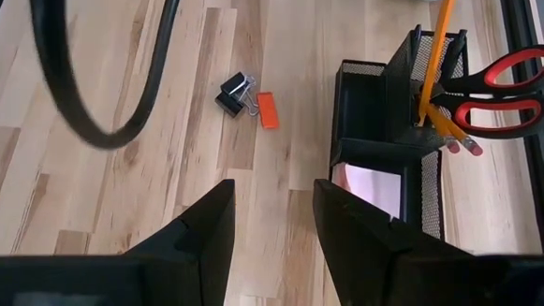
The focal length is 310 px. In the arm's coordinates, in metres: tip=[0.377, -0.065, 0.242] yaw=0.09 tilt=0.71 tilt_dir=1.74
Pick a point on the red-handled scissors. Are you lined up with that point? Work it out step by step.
Red-handled scissors: pixel (498, 91)
Where the gripper would land if lowered straight down: (276, 231)
Error right in the image ~ 0.181 m
Error up in the image ~ 0.099 m
Image right, in the arm's axes = (cos(yaw), sin(yaw)) = (cos(0.09), sin(0.09)) = (0.996, 0.090)
Image up, in the arm's axes = (-sin(yaw), cos(yaw)) = (-0.090, 0.996)
Move = error right * image right + error up * image up = 0.181 * (0.996, 0.090) + 0.099 * (-0.090, 0.996) = (0.171, 0.115) m
Goal = tip + move = (0.377, -0.065) + (0.171, 0.115) = (0.548, 0.050) m
Length of the move = sqrt(0.171**2 + 0.115**2) = 0.206 m
Lined up (within 0.02 m)? 0.206 >= 0.02, so no
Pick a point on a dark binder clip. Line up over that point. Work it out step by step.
Dark binder clip: pixel (232, 95)
Where the gripper would land if lowered straight down: (276, 231)
Error right in the image ~ -0.051 m
Error up in the image ~ 0.162 m
Image right, in the arm's axes = (cos(yaw), sin(yaw)) = (cos(0.09), sin(0.09)) = (0.996, 0.090)
Image up, in the arm's axes = (-sin(yaw), cos(yaw)) = (-0.090, 0.996)
Move = error right * image right + error up * image up = -0.051 * (0.996, 0.090) + 0.162 * (-0.090, 0.996) = (-0.065, 0.157) m
Goal = tip + move = (0.377, -0.065) + (-0.065, 0.157) = (0.312, 0.092) m
Length of the move = sqrt((-0.065)**2 + 0.157**2) = 0.170 m
Lined up already (within 0.02 m)? 0.170 >= 0.02, so no
